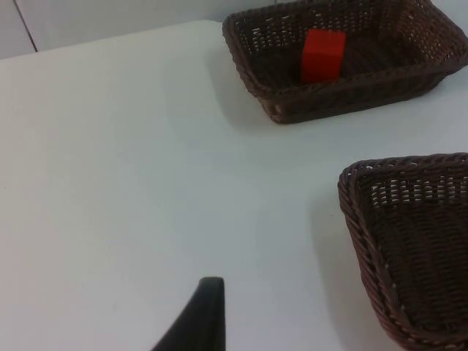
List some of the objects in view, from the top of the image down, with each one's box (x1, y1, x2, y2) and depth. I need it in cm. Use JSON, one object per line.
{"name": "brown wicker basket", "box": [223, 0, 468, 123], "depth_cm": 64.7}
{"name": "red block", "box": [301, 29, 346, 83], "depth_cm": 56.1}
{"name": "brown wicker basket", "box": [339, 154, 468, 351], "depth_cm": 46.4}

